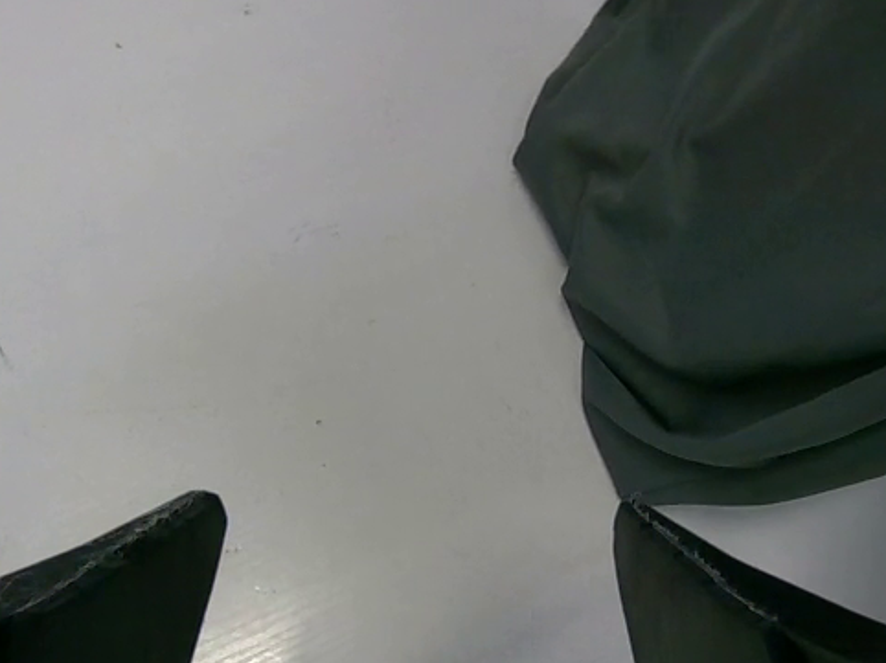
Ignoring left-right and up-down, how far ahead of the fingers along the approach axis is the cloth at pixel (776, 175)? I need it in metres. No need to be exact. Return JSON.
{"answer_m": 0.18}
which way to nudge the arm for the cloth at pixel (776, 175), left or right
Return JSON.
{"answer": "right"}
